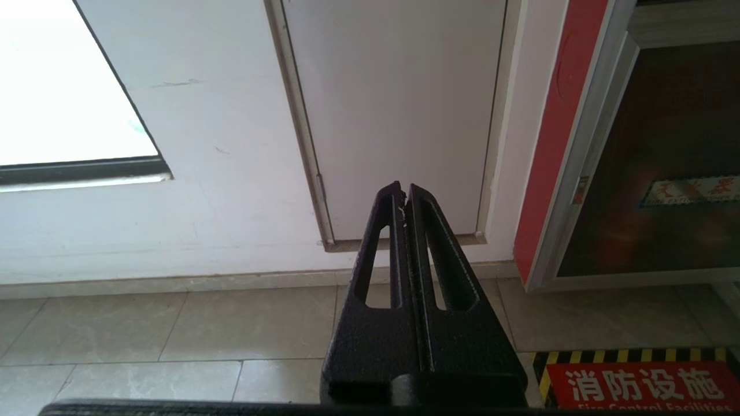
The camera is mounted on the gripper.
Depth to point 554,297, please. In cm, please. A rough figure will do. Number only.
129
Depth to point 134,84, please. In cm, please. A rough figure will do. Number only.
94
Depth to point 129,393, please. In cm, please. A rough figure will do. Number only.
119
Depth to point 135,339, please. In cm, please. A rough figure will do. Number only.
133
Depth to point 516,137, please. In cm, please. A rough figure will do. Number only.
102
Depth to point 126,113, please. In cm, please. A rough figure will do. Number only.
107
